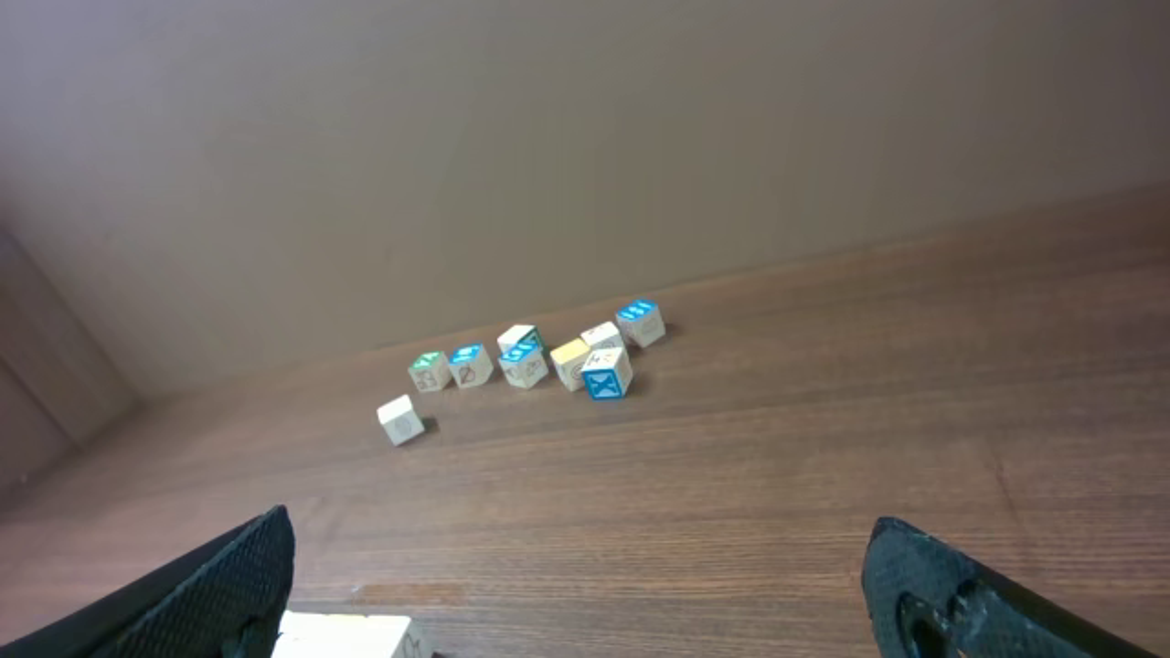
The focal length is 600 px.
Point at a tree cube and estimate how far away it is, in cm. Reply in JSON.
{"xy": [607, 373], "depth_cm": 47.4}
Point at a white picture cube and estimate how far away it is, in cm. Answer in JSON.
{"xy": [399, 421], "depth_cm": 52.9}
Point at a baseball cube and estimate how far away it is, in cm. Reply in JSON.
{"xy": [640, 318], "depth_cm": 53.3}
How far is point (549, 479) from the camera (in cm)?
42.2
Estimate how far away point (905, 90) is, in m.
0.50
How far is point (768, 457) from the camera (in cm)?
36.7
